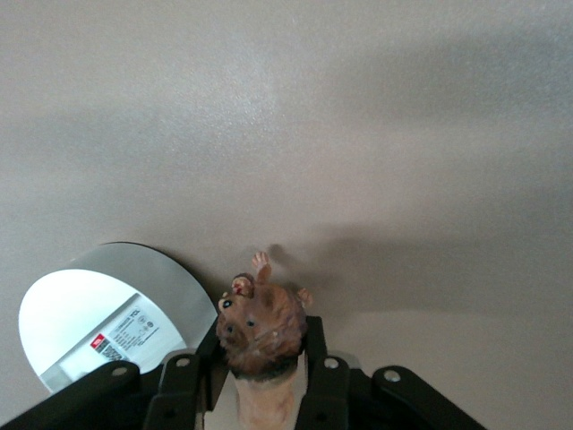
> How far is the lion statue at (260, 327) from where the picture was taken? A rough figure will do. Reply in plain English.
The lion statue at (260, 327) sits 5 inches from the camera.
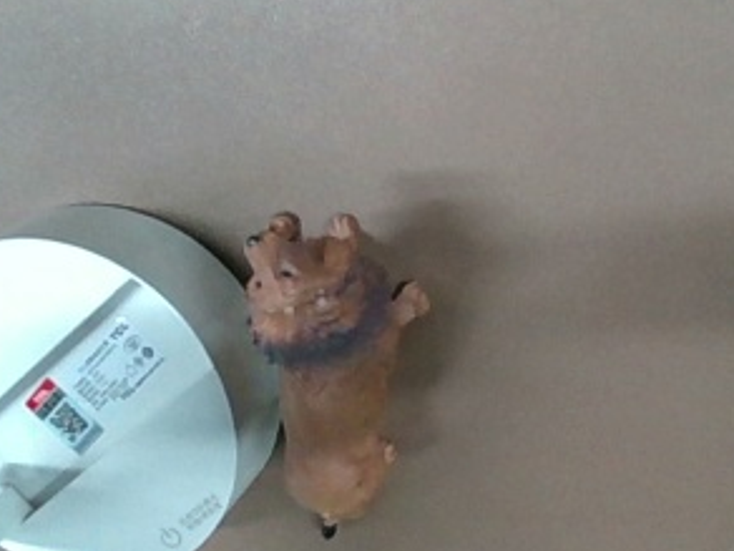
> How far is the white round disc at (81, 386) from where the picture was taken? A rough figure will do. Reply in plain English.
The white round disc at (81, 386) sits 12 inches from the camera.
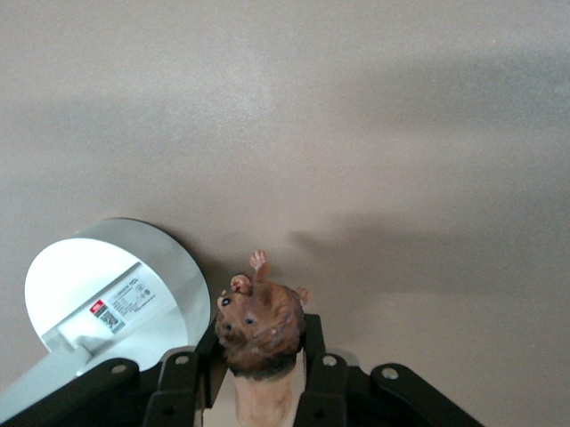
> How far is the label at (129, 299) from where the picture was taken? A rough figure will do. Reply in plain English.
The label at (129, 299) sits 9 inches from the camera.
